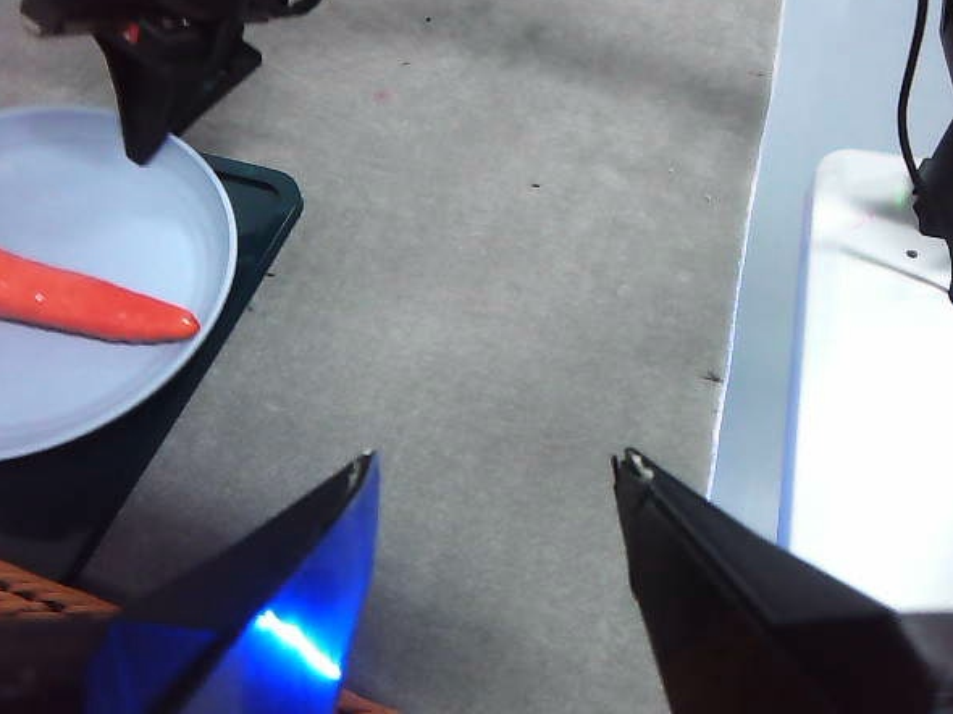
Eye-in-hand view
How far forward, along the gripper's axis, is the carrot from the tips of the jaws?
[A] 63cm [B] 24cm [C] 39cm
B

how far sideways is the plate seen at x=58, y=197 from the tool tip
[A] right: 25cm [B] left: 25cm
B

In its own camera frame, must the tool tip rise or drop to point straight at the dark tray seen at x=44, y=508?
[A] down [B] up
A

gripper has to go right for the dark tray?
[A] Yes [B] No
B

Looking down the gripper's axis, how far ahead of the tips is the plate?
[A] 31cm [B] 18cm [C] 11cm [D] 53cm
A

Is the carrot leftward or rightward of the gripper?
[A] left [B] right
A

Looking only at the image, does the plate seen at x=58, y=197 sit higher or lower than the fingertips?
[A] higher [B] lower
A

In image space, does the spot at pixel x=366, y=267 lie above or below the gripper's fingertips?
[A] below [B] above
B

